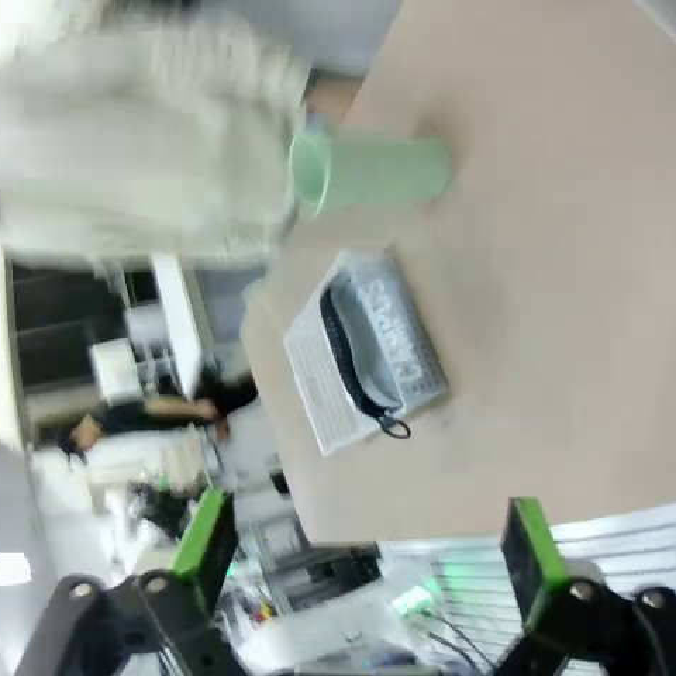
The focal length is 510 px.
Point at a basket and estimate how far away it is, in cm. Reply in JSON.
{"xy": [314, 372], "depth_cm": 78.0}
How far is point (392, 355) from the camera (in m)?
0.551
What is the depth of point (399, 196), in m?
0.478
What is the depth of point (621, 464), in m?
0.384
